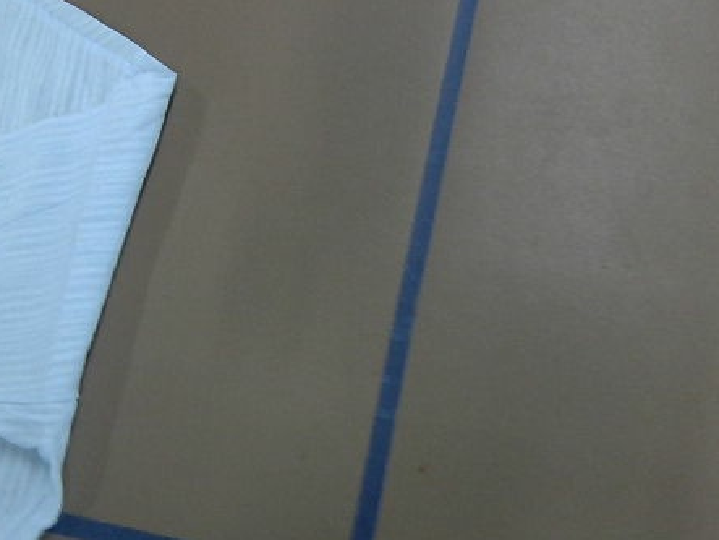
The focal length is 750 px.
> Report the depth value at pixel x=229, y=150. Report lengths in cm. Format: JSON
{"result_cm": 39.7}
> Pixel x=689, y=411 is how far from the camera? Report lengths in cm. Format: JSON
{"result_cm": 33.5}
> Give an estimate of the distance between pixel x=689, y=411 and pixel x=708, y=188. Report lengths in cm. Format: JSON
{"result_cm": 10.9}
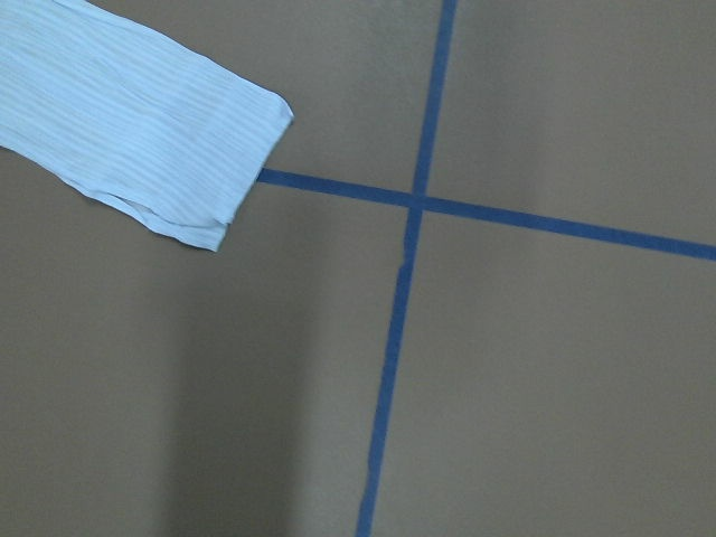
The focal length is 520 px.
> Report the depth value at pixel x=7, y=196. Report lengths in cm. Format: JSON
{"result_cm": 35.6}
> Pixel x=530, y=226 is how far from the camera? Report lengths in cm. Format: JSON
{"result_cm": 35.7}
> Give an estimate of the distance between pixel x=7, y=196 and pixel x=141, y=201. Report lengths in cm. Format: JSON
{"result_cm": 9.4}
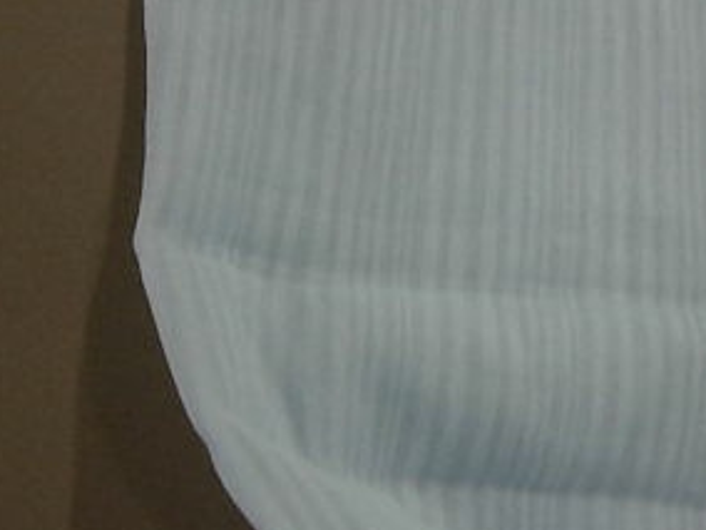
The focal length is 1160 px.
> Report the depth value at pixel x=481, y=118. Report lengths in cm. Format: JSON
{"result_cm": 24.0}
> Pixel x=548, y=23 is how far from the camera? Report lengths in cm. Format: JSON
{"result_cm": 24.8}
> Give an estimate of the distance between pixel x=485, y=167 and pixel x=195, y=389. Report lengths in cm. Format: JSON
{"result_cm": 7.2}
